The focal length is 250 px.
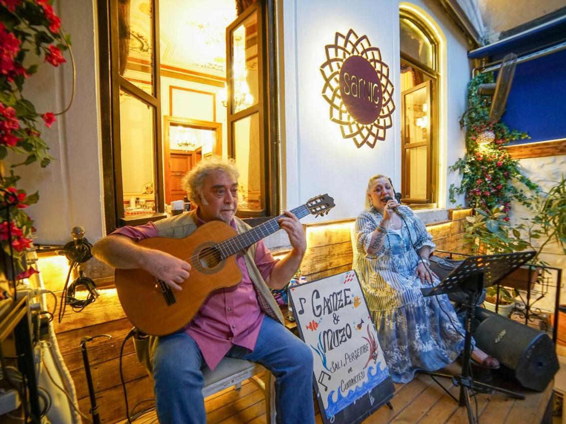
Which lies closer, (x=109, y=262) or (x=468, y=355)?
(x=109, y=262)

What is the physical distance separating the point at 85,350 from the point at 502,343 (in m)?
2.60

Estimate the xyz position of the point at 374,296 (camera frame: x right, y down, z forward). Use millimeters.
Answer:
(753, 692, 2076)

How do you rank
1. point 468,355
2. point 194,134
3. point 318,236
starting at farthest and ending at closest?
point 194,134 → point 318,236 → point 468,355

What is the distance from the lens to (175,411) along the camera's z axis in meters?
1.02

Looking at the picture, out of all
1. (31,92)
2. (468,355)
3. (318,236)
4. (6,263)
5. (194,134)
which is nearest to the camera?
(6,263)

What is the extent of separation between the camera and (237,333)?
1.28 m

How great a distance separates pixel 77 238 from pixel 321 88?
233cm

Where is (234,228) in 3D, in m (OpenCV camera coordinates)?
(-0.29, 0.10, 1.52)

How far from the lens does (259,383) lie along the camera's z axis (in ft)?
5.60

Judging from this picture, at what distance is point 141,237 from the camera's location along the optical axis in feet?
4.25

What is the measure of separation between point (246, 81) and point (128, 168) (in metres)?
1.42

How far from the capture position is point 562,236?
2.95 m

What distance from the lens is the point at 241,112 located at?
2.51 m

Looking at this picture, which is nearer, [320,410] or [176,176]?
[320,410]

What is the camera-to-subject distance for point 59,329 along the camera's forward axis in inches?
55.9

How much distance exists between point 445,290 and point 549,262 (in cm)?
401

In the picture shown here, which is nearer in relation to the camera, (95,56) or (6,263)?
(6,263)

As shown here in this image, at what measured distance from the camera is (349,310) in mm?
1722

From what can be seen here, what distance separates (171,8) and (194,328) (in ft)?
12.5

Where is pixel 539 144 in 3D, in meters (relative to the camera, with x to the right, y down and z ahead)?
(4.17, -1.10, 4.06)

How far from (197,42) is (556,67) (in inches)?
223

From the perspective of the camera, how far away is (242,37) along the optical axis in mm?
2546
